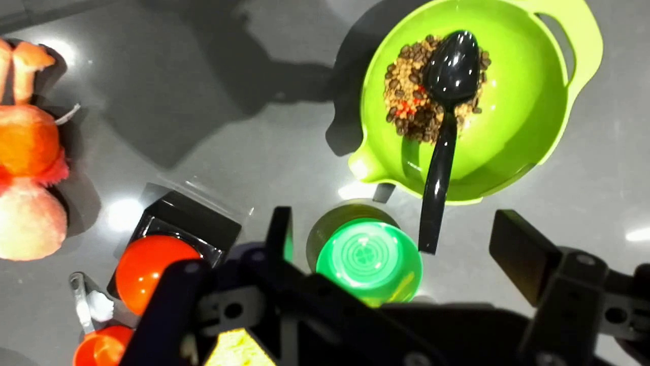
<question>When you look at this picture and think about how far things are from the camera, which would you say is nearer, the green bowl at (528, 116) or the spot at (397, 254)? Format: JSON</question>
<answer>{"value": "green bowl at (528, 116)"}</answer>
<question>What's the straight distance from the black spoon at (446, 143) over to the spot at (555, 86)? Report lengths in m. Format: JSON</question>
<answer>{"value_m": 0.112}</answer>
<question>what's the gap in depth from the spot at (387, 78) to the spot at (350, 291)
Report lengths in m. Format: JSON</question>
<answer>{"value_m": 0.077}</answer>
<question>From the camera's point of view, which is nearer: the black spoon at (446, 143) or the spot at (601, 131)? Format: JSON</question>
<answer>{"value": "black spoon at (446, 143)"}</answer>
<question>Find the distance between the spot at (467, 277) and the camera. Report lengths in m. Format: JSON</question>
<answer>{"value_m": 0.475}</answer>
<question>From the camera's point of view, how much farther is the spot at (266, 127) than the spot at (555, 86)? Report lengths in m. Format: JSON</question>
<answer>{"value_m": 0.081}</answer>
